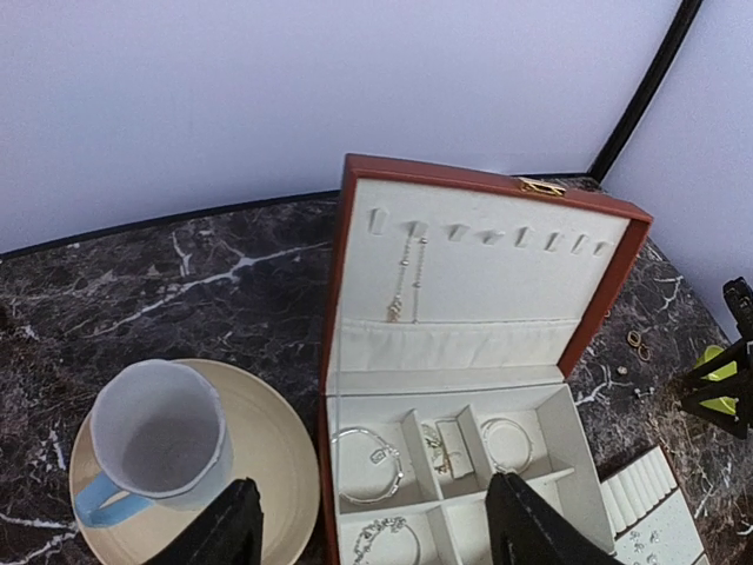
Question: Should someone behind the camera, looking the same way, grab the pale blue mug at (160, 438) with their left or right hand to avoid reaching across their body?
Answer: Left

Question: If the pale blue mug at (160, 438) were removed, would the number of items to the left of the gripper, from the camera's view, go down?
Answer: Yes

